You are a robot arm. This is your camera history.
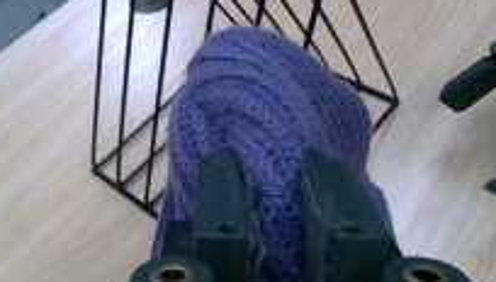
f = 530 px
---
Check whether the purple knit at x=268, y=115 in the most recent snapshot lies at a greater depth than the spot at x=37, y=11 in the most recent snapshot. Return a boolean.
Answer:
false
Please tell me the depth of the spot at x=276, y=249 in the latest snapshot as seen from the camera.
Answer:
93 mm
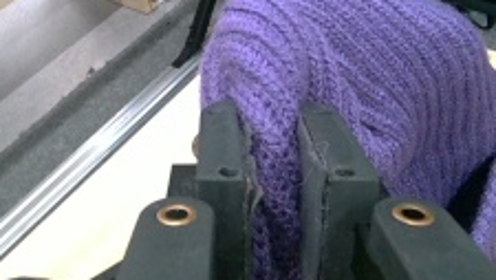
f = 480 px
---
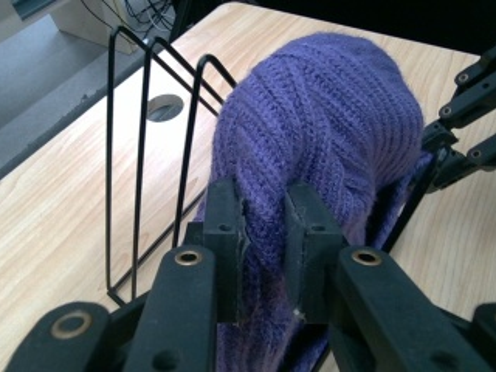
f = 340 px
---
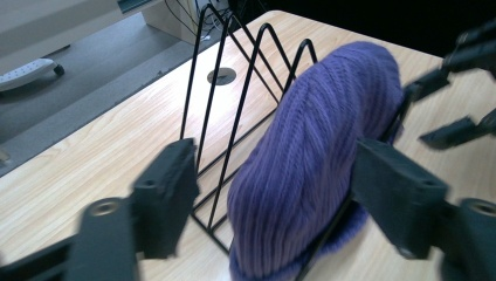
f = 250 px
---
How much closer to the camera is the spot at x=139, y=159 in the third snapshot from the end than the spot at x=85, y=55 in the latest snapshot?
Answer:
1145 mm
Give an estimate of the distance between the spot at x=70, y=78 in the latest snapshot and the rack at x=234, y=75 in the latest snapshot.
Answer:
1493 mm
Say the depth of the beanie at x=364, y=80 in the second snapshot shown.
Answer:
127 mm
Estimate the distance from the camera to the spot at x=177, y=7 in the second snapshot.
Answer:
1663 mm
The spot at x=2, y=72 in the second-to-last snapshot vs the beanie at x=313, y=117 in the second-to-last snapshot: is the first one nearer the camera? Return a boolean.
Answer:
false
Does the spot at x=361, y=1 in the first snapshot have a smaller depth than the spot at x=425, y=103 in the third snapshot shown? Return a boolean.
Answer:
false
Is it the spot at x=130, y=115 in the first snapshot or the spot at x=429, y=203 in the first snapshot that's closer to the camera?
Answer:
the spot at x=429, y=203 in the first snapshot
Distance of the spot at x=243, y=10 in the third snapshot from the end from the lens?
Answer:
126 mm
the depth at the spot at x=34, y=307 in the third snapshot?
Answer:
261 mm
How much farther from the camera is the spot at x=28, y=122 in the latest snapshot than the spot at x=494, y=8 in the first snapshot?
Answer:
791 mm
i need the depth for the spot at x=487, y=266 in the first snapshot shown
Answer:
337 mm
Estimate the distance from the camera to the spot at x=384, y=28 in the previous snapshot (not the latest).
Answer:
1232 mm
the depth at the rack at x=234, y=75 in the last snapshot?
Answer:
424 mm
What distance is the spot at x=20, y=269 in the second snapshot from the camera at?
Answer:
423 mm
